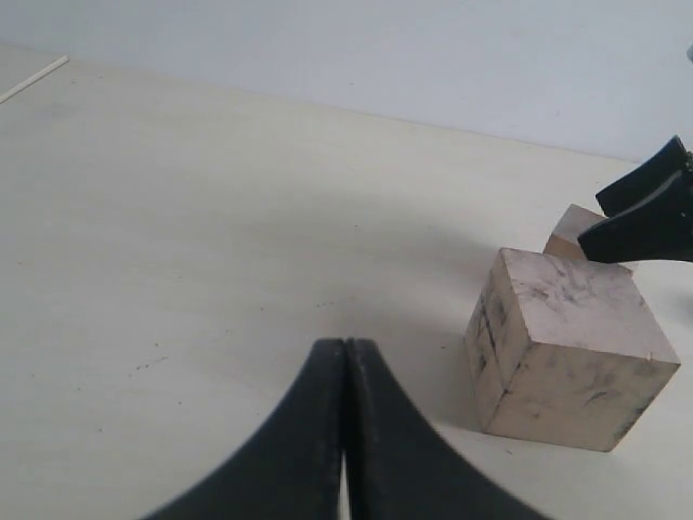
| more distant: pixel (677, 213) or pixel (258, 483) | pixel (677, 213) |
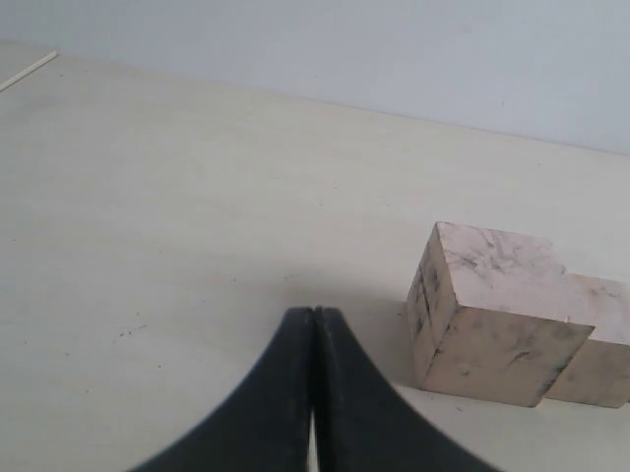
| more distant: pixel (235, 200) or pixel (255, 417) | pixel (235, 200) |
